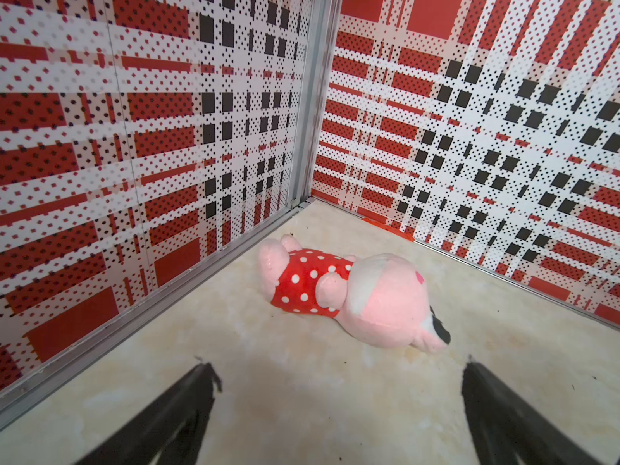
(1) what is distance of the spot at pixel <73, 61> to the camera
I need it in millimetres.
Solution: 211 millimeters
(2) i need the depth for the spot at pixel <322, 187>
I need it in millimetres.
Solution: 588 millimeters
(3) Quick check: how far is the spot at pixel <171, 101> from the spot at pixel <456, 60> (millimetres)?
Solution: 404 millimeters
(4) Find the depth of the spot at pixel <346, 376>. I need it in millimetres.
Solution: 256 millimeters
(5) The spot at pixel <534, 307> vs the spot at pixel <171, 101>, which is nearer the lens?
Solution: the spot at pixel <171, 101>
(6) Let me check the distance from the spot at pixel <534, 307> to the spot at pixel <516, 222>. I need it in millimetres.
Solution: 143 millimeters
